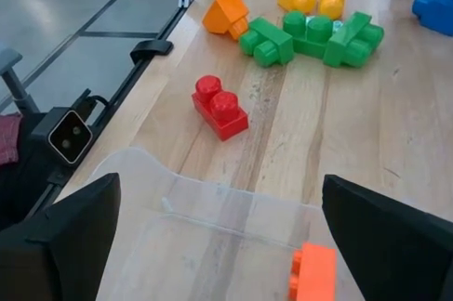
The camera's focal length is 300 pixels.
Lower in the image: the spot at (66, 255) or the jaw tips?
The spot at (66, 255) is lower in the image.
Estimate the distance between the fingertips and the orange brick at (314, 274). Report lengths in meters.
That's about 0.099 metres.
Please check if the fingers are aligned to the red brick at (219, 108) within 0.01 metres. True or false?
false
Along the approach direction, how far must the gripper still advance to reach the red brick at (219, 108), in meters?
0.177 metres or so.
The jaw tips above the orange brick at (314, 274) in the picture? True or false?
True.
